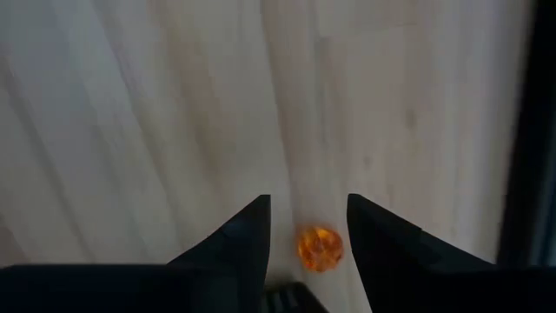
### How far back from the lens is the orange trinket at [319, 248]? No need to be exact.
about 0.15 m

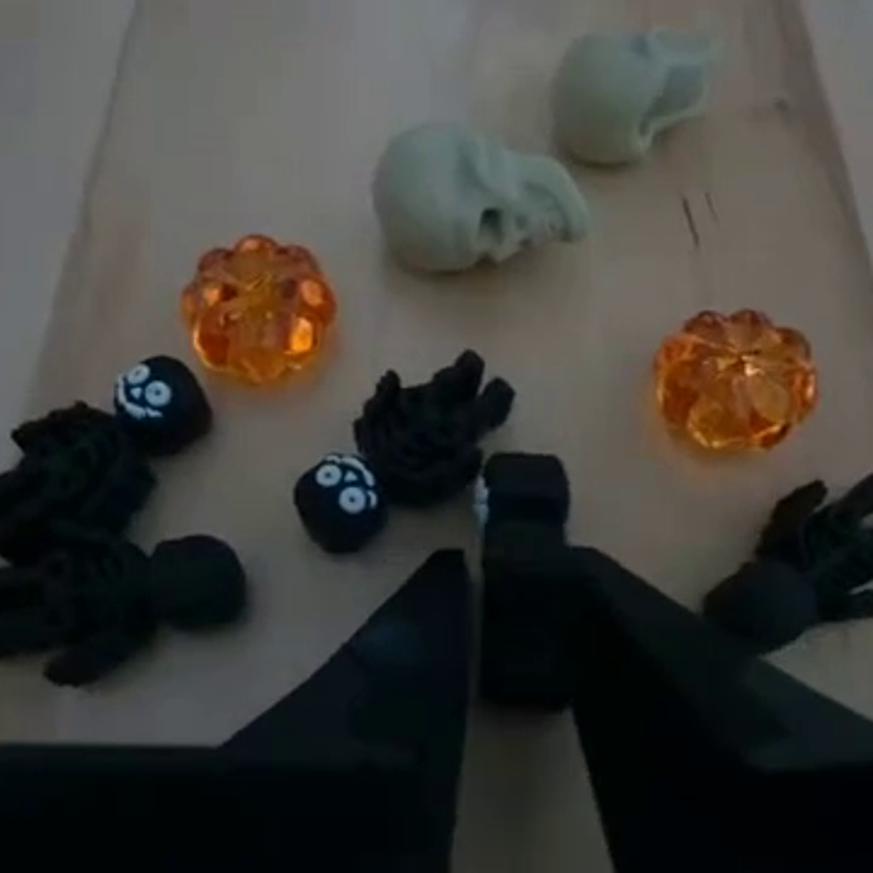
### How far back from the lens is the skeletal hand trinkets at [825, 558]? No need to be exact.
about 0.11 m

